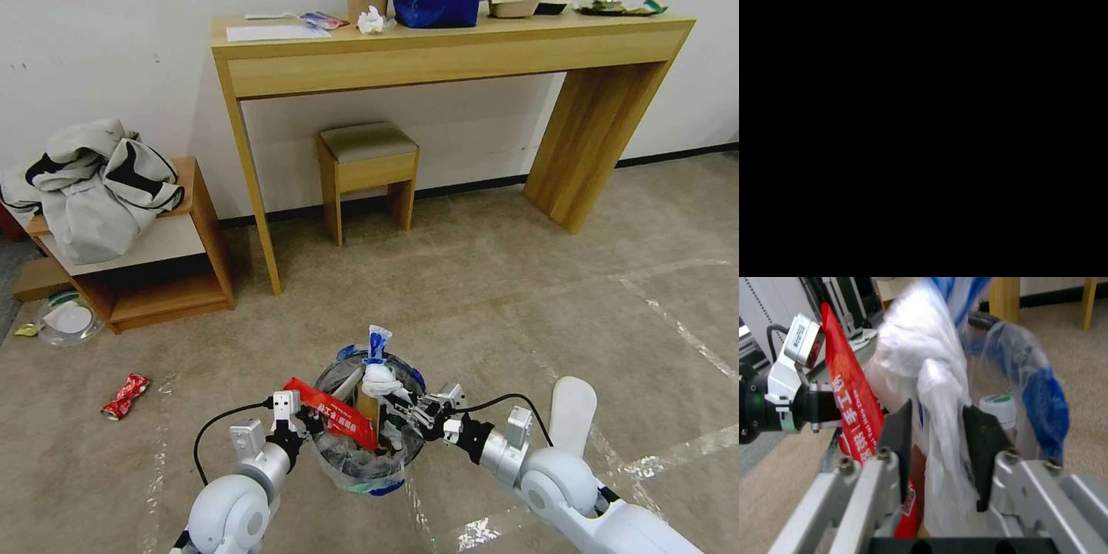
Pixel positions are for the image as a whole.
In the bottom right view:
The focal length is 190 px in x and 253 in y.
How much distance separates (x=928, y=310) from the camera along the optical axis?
116 millimetres

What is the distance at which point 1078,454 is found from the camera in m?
0.466

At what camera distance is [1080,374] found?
0.624 meters

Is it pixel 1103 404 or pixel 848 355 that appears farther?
pixel 1103 404

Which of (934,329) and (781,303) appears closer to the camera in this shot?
(934,329)

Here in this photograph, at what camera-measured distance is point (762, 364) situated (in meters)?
2.307

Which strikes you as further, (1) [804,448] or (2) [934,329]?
(1) [804,448]

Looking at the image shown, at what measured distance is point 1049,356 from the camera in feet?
2.436

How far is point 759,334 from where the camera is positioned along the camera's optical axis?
1454mm

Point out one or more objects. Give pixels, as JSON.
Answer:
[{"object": "white-and-blue plastic wad", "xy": [942, 392]}]

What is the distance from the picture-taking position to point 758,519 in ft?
2.217

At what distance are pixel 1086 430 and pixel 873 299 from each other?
2166 mm

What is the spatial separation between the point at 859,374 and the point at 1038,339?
89.6cm

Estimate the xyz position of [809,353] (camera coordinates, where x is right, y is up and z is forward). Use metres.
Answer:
(-0.132, 0.055, 0.214)

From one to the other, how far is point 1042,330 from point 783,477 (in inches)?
49.32

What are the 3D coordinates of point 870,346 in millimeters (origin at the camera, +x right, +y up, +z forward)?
(-431, 430, 1516)

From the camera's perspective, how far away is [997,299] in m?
0.714

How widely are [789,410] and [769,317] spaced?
4.657 ft
